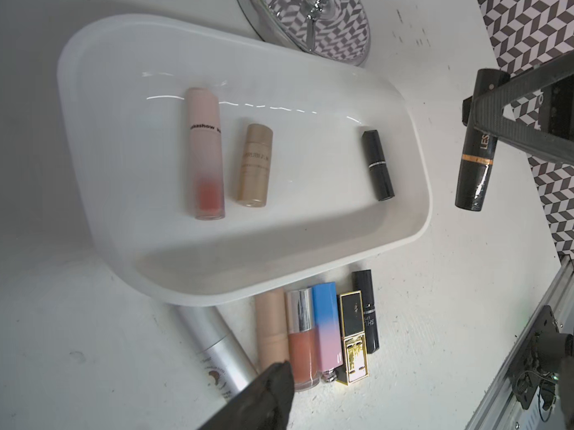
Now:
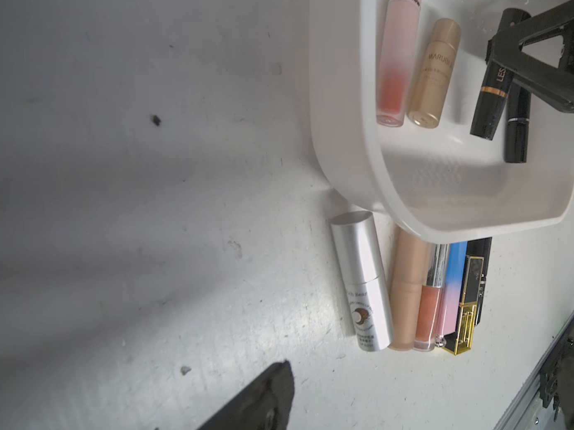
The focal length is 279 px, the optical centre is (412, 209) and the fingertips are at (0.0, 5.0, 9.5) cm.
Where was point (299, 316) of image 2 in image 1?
[160, 393]
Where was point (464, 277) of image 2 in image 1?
[340, 313]
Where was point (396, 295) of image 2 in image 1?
[263, 349]
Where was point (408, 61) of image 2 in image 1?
[217, 169]
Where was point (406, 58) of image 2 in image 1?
[214, 167]
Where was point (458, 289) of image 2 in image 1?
[335, 325]
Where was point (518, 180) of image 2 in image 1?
[392, 212]
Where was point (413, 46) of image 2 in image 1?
[219, 156]
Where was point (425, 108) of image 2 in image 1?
[248, 196]
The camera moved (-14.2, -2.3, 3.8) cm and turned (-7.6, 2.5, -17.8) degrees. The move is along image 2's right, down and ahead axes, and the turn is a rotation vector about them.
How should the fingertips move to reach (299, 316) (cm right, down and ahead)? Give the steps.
Same point in image 1: (160, 393)
Lens distortion: small
Without the rotation = (160, 393) rotated by (7.6, -2.5, 17.8) degrees = (114, 268)
Disparity in x = 114 - 299 = -185 px
Pixels from centre = 114 - 412 = -298 px
Depth = (focal length × move right - pixels from centre × move ahead) / disparity = (279 × (-14.2) - (-298) × 3.8) / (-185) = (-3961.8 - (-1132.4)) / (-185) = -2829.4 / (-185) = 15.3 cm
Right of the camera ≈ -6.2 cm
Down from the camera ≈ 5.5 cm
From the fingertips = (right, down, depth) - fingertips = (-6.2, 5.5, 15.3) - (0.0, 5.0, 9.5) = (-6.2, 0.5, 5.8) cm
Between the fingers? no
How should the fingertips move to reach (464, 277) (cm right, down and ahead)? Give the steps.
Same point in image 1: (340, 313)
Lens distortion: small
Without the rotation = (340, 313) rotated by (7.6, -2.5, 17.8) degrees = (307, 246)
Disparity in x = 307 - 464 = -157 px
Pixels from centre = 307 - 412 = -105 px
Depth = (focal length × move right - pixels from centre × move ahead) / disparity = (279 × (-14.2) - (-105) × 3.8) / (-157) = (-3961.8 - (-399)) / (-157) = -3562.8 / (-157) = 22.7 cm
Right of the camera ≈ 4.2 cm
Down from the camera ≈ 5.1 cm
From the fingertips = (right, down, depth) - fingertips = (4.2, 5.1, 22.7) - (0.0, 5.0, 9.5) = (4.2, 0.1, 13.2) cm
Between the fingers? no
